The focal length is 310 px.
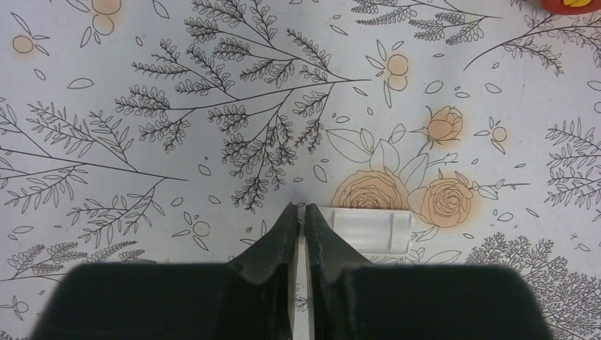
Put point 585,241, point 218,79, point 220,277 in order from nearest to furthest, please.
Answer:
point 220,277
point 218,79
point 585,241

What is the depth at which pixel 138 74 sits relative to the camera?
142 mm

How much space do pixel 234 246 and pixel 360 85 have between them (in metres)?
0.101

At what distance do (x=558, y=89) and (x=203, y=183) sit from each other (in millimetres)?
185

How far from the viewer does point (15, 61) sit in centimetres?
13.9

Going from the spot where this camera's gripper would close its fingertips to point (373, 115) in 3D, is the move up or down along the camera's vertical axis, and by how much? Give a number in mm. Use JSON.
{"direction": "up", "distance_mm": 47}

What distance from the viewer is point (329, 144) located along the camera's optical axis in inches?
5.94

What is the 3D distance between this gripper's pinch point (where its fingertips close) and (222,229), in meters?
0.041

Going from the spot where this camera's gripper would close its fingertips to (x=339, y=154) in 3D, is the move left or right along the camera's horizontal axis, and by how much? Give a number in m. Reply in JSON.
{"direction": "right", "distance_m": 0.018}

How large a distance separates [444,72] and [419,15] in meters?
0.030

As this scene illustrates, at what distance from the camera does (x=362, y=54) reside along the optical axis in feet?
0.484

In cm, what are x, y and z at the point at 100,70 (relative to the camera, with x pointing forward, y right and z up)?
(14.1, -9.4, 4.8)

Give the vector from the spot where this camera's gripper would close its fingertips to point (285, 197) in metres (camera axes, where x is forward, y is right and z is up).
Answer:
(0.003, -0.008, 0.006)

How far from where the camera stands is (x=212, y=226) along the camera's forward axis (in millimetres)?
152

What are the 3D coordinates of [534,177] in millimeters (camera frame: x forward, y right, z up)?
(159, 121, -2)

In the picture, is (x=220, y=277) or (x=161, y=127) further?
(x=161, y=127)

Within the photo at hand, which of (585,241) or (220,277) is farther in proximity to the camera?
(585,241)

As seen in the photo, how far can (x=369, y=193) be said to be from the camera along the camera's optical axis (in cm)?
15.5

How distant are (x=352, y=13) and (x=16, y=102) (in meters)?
0.162

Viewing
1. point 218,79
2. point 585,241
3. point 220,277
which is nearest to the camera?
point 220,277

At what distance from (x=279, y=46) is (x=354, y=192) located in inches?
3.13

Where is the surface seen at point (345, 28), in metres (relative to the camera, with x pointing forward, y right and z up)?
(0.146, 0.020, 0.069)

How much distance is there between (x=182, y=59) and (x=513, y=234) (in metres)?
0.190

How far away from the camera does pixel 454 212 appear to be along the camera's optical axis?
159mm

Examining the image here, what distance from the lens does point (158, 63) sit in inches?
5.60

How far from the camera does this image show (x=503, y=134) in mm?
156

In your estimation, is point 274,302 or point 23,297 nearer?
point 274,302
